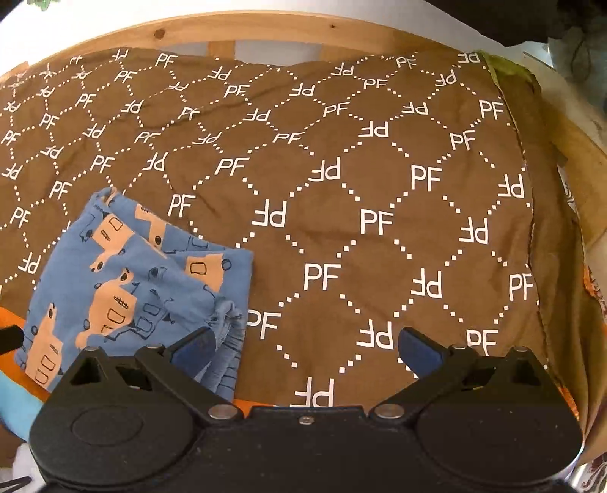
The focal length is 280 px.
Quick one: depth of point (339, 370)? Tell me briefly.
Its depth is about 20.9 cm.

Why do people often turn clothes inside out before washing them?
It helps protect the colors and prints on the outside from fading and rubbing.

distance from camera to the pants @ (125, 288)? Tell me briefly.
Roughly 20.0 cm from the viewpoint.

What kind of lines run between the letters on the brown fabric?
White dotted lines cross diagonally to form a diamond grid.

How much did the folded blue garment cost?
The photo doesn't show what the blue garment cost, so I can't tell.

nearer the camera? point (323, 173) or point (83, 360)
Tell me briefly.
That would be point (83, 360).

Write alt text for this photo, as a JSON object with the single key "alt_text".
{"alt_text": "A folded blue garment with an orange animal print lies on a brown patterned cloth, with a black gripper in the foreground."}

